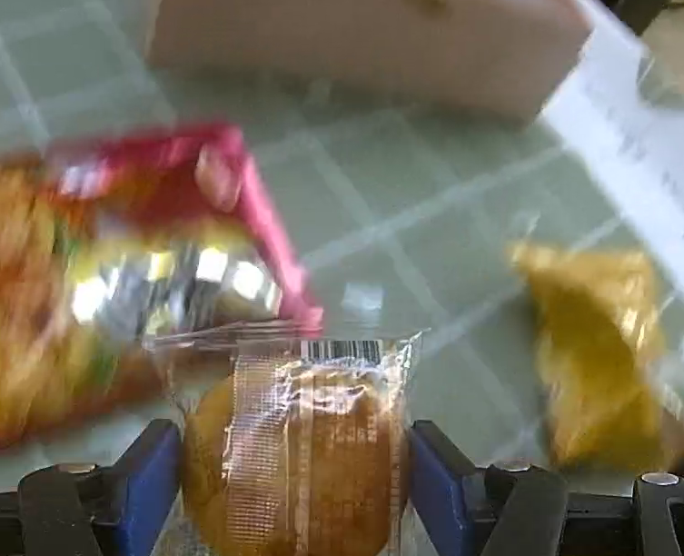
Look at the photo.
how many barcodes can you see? just one
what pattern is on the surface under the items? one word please checked
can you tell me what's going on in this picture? a gripper is holding a round brown snack in a clear wrapper over a green surface with pale lines, with a red packet, a shiny yellow packet and a pinkish box around it.
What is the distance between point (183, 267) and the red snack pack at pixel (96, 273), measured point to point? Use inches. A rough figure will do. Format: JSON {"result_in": 1}
